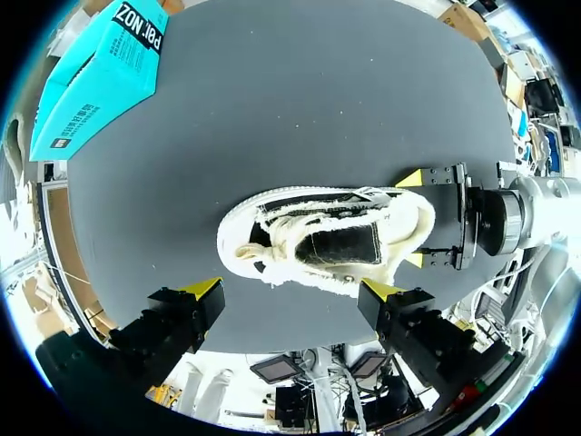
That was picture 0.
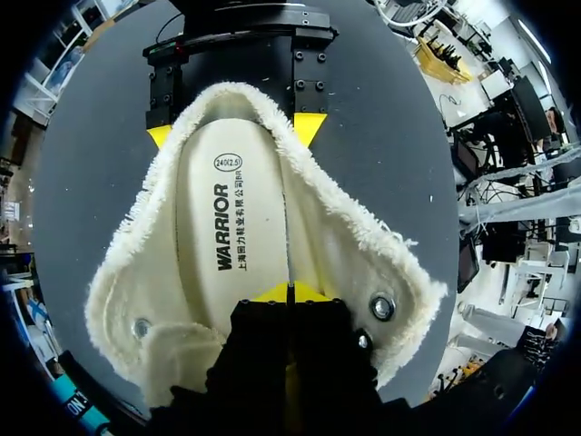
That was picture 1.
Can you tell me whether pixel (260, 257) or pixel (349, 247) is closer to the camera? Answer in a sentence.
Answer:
Pixel (349, 247) sits closer.
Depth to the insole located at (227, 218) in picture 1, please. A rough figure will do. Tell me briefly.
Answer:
Around 0.10 m.
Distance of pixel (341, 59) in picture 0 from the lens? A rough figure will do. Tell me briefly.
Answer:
Roughly 0.20 m.
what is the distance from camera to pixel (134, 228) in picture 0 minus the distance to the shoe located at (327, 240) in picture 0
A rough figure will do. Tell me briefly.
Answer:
Close to 0.07 m.
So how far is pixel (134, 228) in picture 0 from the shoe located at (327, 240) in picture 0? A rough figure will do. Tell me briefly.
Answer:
0.29 m
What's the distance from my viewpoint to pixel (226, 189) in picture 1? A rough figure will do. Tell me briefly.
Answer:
Looks like 0.10 m.
